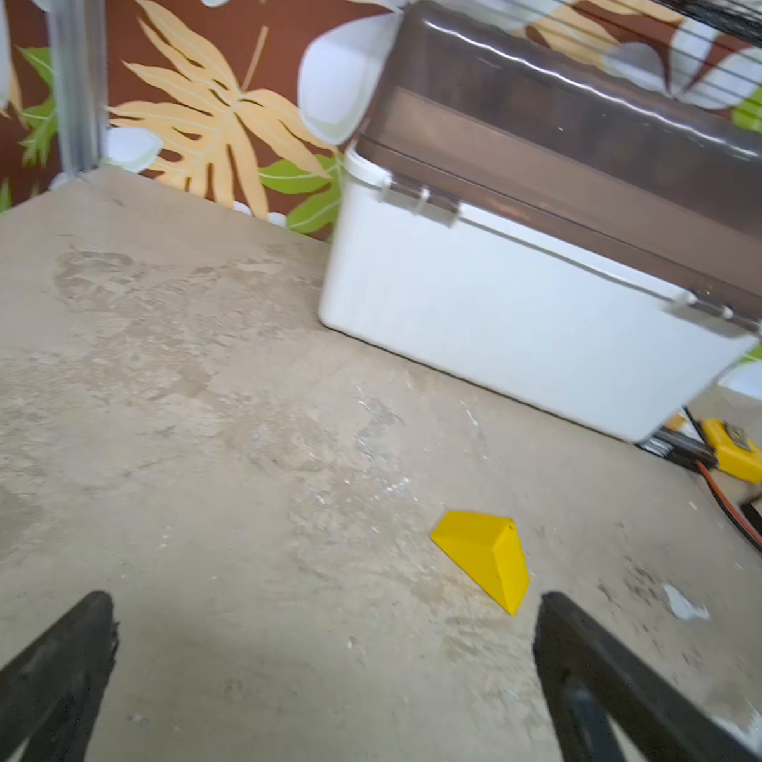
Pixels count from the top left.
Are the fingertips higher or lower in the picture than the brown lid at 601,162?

lower

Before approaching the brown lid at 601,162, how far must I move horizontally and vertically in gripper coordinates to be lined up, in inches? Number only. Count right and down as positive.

+7.0, -3.1

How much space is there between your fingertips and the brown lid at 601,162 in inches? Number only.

11.9

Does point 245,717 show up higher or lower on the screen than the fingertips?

lower

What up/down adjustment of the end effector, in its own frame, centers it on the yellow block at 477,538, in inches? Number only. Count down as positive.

+3.8

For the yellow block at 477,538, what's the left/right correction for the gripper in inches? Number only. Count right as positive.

+3.5

